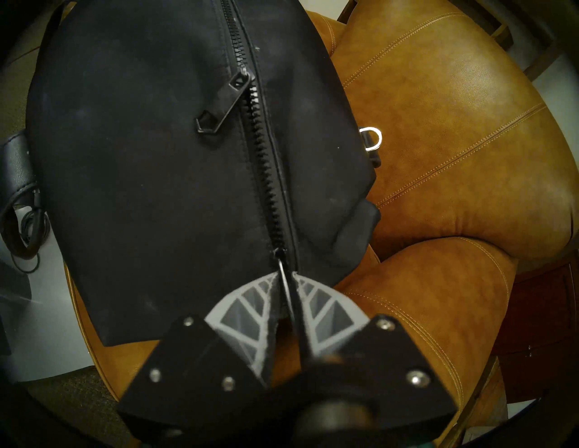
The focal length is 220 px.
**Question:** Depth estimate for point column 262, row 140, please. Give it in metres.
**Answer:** 0.120 m.

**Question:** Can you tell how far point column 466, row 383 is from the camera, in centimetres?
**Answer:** 22.4 cm.

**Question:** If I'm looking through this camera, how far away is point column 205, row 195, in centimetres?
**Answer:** 12.0 cm.

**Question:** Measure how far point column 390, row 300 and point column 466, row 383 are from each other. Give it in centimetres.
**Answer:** 15.7 cm.

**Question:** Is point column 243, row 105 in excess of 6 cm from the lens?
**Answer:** Yes.

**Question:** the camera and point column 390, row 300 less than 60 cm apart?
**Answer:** Yes.

